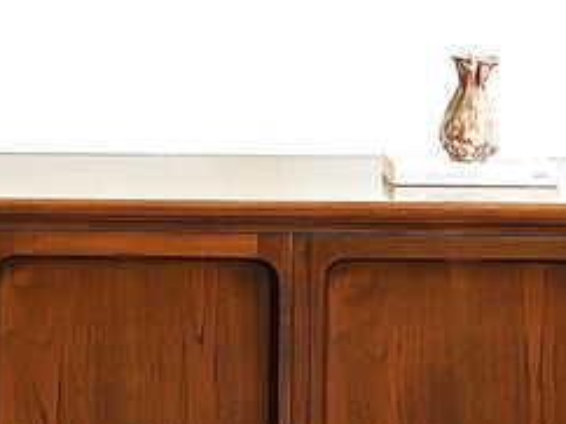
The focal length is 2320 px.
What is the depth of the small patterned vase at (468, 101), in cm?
278.9
